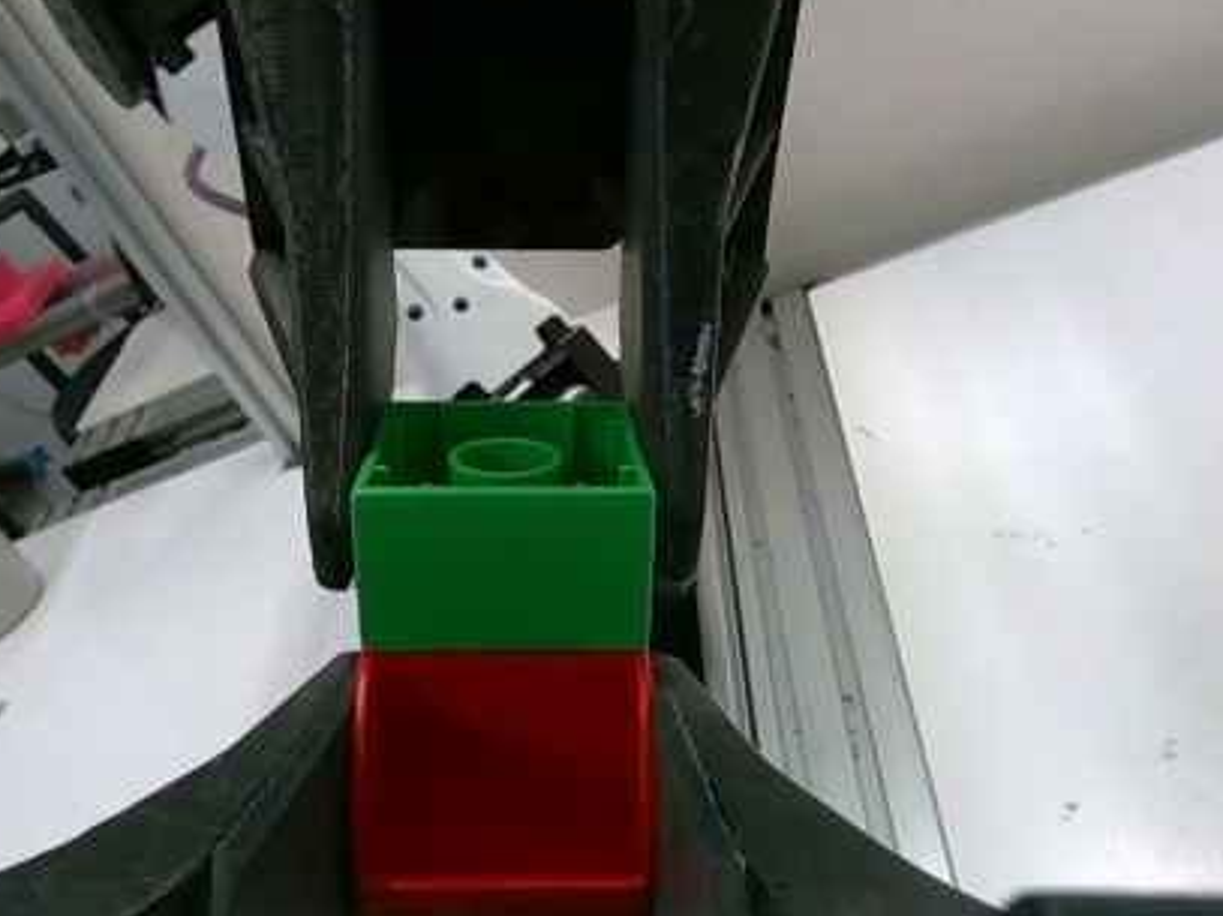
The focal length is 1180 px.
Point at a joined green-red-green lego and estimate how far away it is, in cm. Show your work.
Position in the image: (506, 515)
Edge pixels: (356, 525), (653, 525)
Size in the image = 653 − 356 = 297 px
Actual size ≈ 3.1 cm
Distance = focal length × actual size ÷ size in the image = 1180 × 3.1 ÷ 297 = 12.3 cm
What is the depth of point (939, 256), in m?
0.709
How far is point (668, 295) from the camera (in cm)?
13.5
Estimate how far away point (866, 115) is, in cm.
72.7
